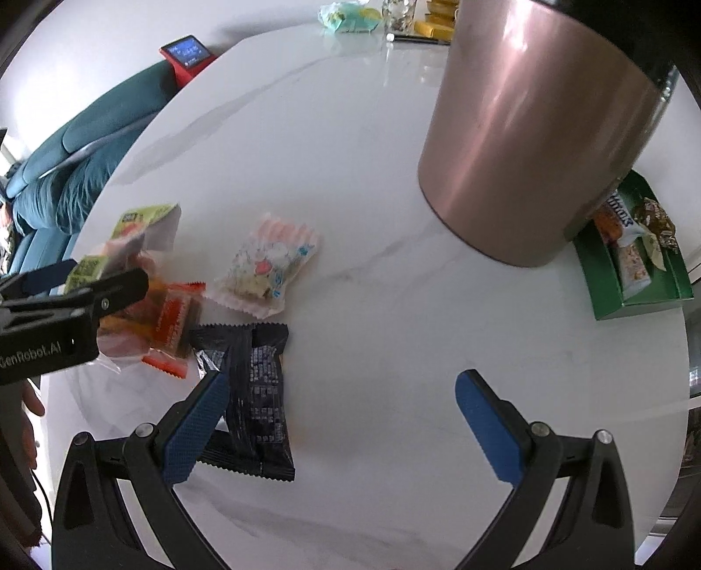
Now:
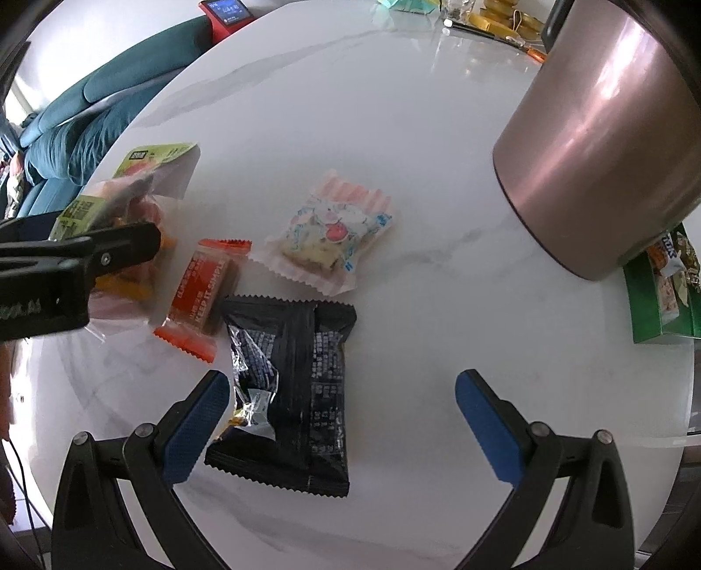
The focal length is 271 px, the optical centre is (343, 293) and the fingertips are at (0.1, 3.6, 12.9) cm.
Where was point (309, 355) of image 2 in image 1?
[247, 365]
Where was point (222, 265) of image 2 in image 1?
[185, 303]
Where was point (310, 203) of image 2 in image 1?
[244, 246]
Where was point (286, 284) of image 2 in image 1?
[232, 313]
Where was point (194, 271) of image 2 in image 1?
[166, 309]
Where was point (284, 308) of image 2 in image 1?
[230, 331]
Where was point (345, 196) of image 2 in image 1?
[276, 235]
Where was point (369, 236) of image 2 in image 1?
[294, 265]
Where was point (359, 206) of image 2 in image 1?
[285, 242]
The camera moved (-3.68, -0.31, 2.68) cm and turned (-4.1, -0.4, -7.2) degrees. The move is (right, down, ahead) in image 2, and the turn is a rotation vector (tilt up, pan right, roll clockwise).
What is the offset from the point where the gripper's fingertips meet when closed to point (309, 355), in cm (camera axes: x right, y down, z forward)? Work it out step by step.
Match in image 1: (247, 365)
Lens distortion: too large to triangulate
Depth by eye ~ 9.9 cm
Right of the camera = (x - centre x) * depth / focal length = (309 - 343) * 9.9 / 271 = -1.2 cm
Down from the camera = (y - centre y) * depth / focal length = (355 - 293) * 9.9 / 271 = 2.3 cm
From the fingertips = (right, down, depth) - fingertips = (-1.2, 2.3, 9.9) - (0.1, 3.6, 12.9) = (-1.3, -1.3, -3.0) cm
Between the fingers? no
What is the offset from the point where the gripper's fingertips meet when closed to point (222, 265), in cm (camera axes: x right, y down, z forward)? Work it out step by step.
Match in image 1: (185, 303)
Lens distortion: too large to triangulate
Depth by eye ~ 11.6 cm
Right of the camera ~ -5.6 cm
Down from the camera ~ -1.3 cm
From the fingertips = (right, down, depth) - fingertips = (-5.6, -1.3, 11.6) - (0.1, 3.6, 12.9) = (-5.7, -4.9, -1.3) cm
Between the fingers? no
